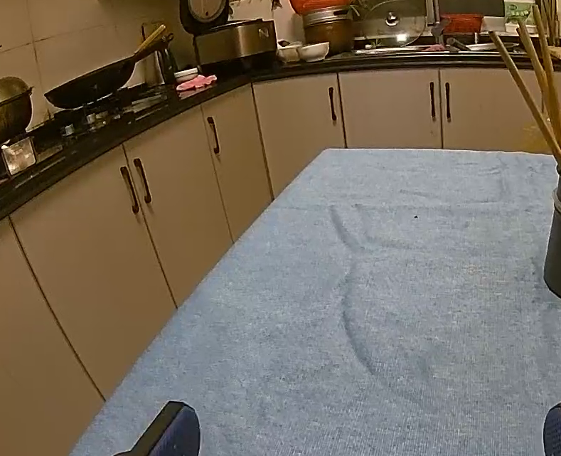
- I want to know how far point (500, 386) is from point (216, 212). Measure in meters. Reply in plain English.
- The actual distance between point (500, 386) and point (216, 212) is close to 1.31 meters.
- More than 0.1 meters between the camera and point (529, 356)? True or false?
- true
- Quick one: depth of point (468, 74) in meters? Reply in plain English.
- The camera is separated from point (468, 74) by 1.34 meters.
